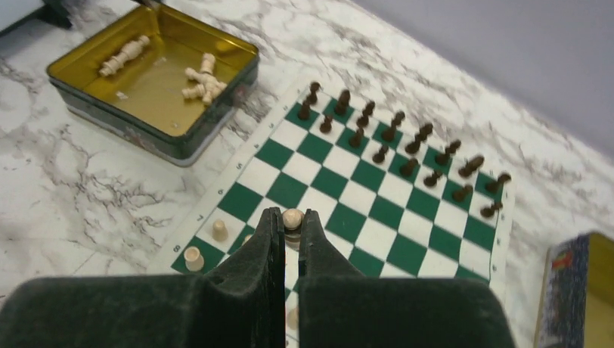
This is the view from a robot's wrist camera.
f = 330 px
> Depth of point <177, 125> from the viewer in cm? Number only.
38.9
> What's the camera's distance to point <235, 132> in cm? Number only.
40.4
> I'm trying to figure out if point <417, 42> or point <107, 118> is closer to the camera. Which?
point <107, 118>
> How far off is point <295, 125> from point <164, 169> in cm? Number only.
16.6
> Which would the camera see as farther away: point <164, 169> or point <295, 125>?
point <295, 125>
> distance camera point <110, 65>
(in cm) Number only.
39.8
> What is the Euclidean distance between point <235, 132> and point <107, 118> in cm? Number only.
13.7
